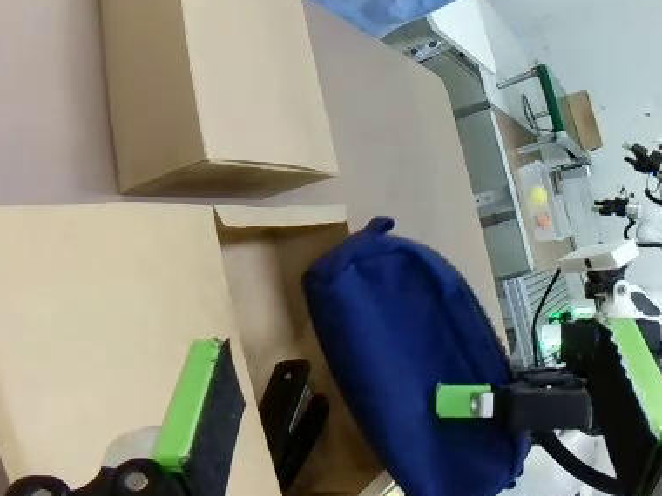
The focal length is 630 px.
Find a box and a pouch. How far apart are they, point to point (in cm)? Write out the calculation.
Box: at (72, 298), depth ≈ 25.8 cm
Pouch: at (403, 357), depth ≈ 41.4 cm
Gap in the image plane ≈ 16.6 cm
Depth gap = 41.4 − 25.8 = 15.6 cm
Total distance = √(gap in the image plane² + depth gap²) = √(16.6² + 15.6²) = 22.8 cm
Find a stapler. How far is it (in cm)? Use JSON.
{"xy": [290, 415], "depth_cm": 49.6}
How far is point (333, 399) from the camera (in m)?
0.554
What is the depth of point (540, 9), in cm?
351.4
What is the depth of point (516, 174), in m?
2.125
